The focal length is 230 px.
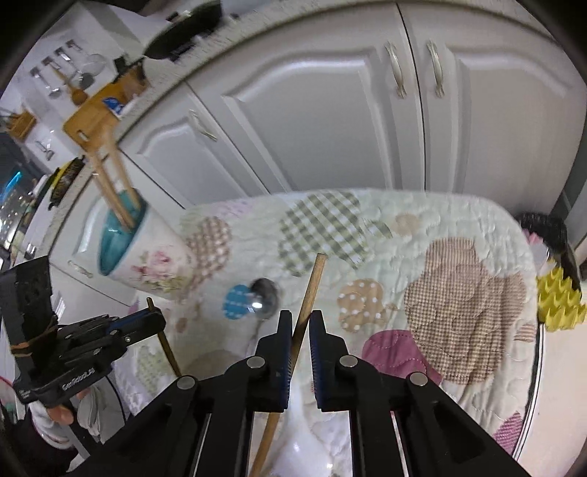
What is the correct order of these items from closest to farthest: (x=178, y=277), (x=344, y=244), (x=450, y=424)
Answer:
(x=450, y=424) < (x=344, y=244) < (x=178, y=277)

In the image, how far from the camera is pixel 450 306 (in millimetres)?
154

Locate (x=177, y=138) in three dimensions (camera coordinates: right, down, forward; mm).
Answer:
(-329, -339, 501)

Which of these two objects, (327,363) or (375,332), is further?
(375,332)

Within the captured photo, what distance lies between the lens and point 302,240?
9.85 inches

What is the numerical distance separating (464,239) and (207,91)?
1.723 ft

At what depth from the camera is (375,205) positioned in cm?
22.9

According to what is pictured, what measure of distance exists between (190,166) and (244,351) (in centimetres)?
62.0

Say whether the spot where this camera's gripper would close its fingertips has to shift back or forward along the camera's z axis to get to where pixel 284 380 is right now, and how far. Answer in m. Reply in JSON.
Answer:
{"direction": "back", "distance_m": 0.056}

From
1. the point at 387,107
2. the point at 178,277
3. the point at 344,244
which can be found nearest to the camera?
the point at 344,244

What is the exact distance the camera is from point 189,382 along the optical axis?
0.065 metres

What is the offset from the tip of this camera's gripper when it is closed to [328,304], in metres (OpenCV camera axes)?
(0.029, 0.004, 0.074)

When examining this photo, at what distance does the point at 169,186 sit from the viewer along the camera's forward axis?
740mm

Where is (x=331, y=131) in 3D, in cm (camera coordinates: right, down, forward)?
(7.5, -26.9, 41.2)

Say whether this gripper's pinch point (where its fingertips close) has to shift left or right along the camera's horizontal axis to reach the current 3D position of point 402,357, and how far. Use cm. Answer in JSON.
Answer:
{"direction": "right", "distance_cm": 8.4}

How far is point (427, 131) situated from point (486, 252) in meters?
0.314

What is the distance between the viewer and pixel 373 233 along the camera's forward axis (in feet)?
0.708

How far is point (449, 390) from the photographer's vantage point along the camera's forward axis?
4.82 inches

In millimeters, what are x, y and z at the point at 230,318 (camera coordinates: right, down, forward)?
(-73, 65, 240)

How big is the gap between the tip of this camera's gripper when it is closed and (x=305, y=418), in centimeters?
10.2

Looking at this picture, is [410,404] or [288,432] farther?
[288,432]

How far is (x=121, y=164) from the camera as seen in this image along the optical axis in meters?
0.214

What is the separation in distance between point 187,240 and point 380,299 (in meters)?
0.314

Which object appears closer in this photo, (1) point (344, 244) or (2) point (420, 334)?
(2) point (420, 334)

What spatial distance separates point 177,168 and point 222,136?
0.254 metres

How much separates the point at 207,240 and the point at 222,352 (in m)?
0.173

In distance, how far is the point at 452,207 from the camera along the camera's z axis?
190 mm
